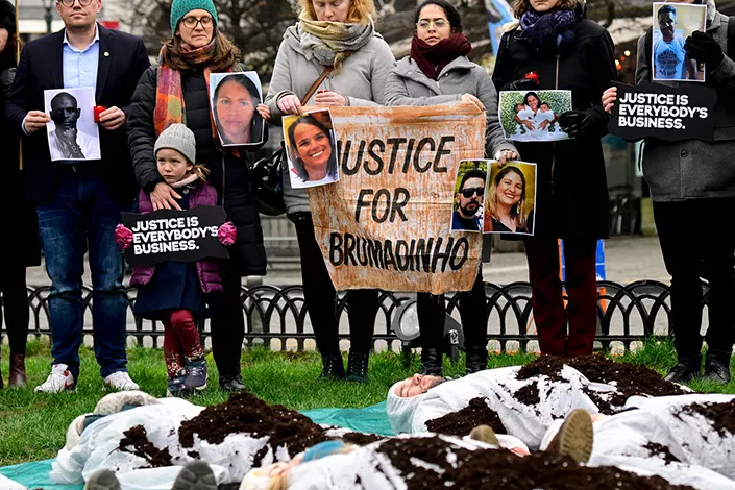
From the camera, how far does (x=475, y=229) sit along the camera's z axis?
8.89 m

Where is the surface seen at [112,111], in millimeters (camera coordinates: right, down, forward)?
(-1586, -831, 9150)

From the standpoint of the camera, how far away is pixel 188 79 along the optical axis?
9118 millimetres

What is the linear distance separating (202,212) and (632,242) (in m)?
21.6

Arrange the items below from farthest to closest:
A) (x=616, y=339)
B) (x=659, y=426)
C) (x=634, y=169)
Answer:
(x=634, y=169) > (x=616, y=339) > (x=659, y=426)

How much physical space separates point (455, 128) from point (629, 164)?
3019 cm

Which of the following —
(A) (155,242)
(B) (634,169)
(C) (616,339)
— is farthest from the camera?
(B) (634,169)

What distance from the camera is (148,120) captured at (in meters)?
9.05

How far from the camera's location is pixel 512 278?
20.1 meters

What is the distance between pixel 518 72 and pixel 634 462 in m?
4.25

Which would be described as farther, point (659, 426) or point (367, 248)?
point (367, 248)

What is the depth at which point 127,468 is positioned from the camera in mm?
5855

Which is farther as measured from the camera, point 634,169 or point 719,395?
point 634,169

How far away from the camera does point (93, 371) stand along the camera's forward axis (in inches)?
424

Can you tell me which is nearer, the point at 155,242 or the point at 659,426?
the point at 659,426

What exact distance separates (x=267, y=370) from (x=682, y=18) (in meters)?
3.72

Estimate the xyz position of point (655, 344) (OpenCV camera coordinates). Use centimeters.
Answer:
(201, 69, 1021)

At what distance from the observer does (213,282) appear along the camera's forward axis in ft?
29.4

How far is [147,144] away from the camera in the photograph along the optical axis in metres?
8.96

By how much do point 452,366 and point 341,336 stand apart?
2.55 m

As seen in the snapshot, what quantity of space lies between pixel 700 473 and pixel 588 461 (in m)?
0.39

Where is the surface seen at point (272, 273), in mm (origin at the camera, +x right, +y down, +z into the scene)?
(-1459, 441, 22588)

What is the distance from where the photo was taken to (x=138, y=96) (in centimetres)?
905
